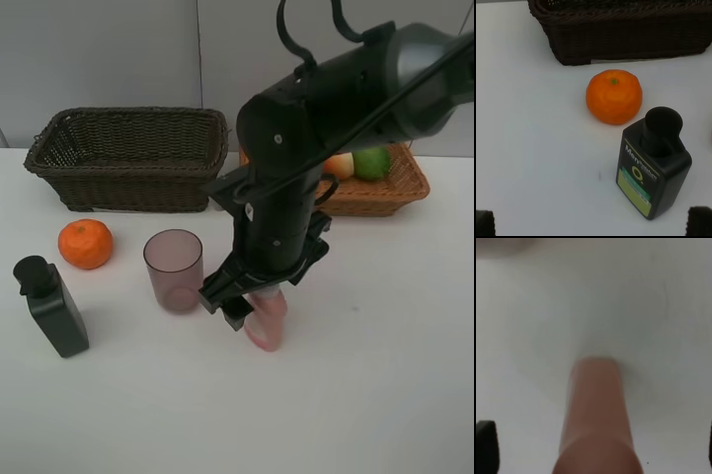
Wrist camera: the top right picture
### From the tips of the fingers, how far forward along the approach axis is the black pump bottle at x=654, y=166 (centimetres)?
about 17.7 centimetres

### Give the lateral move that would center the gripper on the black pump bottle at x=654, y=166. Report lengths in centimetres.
right by 6.4 centimetres

